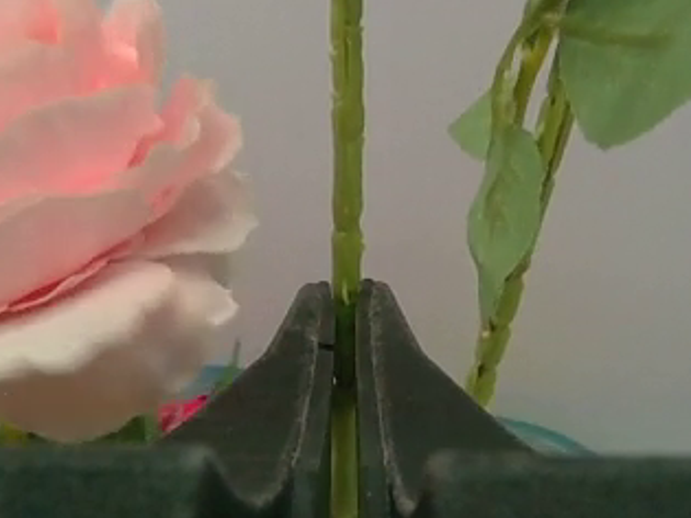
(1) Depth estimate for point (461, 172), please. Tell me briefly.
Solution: It's 539 mm away.
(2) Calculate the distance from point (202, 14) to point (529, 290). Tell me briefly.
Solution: Best guess: 278 mm.
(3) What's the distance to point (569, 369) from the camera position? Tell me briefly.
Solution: 562 mm.
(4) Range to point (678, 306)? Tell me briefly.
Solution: 522 mm.
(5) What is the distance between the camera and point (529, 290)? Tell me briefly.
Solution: Looks like 551 mm.
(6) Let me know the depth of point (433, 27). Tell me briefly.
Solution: It's 510 mm away.
